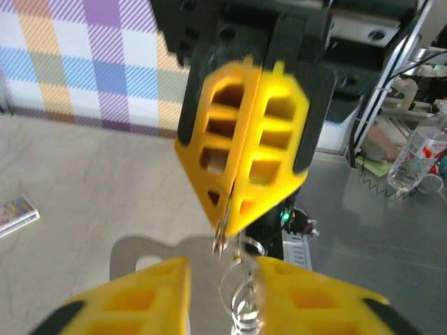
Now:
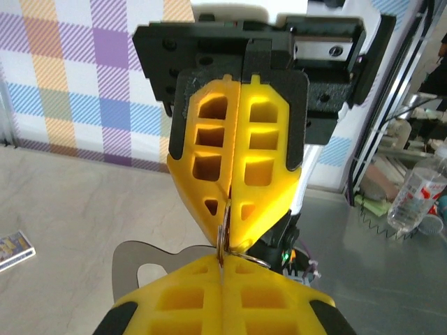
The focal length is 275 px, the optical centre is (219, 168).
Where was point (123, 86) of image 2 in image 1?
[117, 47]
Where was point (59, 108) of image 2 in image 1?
[53, 73]
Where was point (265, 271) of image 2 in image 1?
on the gripper
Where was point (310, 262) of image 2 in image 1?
[309, 221]
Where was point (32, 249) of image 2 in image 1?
[36, 212]
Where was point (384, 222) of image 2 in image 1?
[384, 183]
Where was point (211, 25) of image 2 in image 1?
out of view
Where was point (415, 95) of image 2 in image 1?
[424, 49]
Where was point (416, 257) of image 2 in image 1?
[414, 215]
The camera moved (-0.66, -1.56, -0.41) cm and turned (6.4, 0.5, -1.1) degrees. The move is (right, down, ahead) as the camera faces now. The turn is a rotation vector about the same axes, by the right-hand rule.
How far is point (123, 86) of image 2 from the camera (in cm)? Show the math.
Same point in image 1: (117, 47)
Lens distortion: small
Corrected for the turn = (117, 47) rotated by (-6.4, -0.5, 1.1) degrees = (121, 80)
Disparity in y = 80 − 86 = -6 px, too small to triangulate
Depth by eye ≈ 73.7 cm
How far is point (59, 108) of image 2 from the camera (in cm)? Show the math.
Same point in image 1: (53, 73)
Lens distortion: small
Corrected for the turn = (53, 73) rotated by (-6.4, -0.5, 1.1) degrees = (57, 103)
Disparity in y = 103 − 108 = -5 px, too small to triangulate
Depth by eye ≈ 79.2 cm
